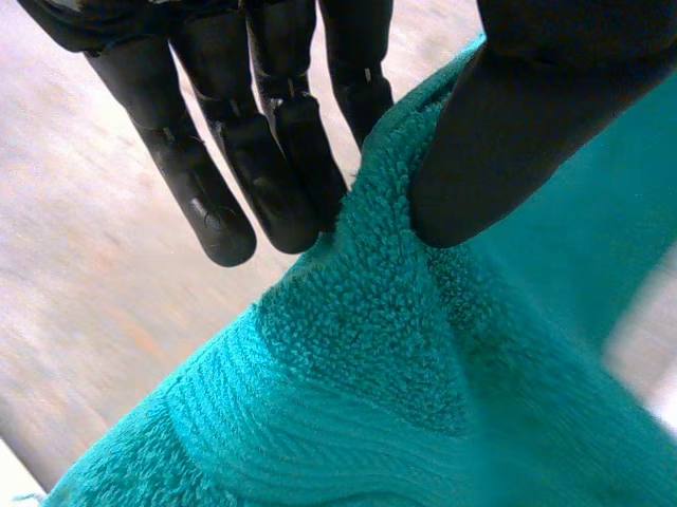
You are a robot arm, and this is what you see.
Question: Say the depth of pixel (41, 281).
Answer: 63.7 cm

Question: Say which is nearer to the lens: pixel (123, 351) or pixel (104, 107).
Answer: pixel (123, 351)

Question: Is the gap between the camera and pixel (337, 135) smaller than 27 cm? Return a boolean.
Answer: false

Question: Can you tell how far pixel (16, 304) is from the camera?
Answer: 63.1 cm

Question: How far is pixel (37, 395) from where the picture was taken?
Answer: 59.5 cm

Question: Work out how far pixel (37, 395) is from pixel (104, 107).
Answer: 47.2 cm

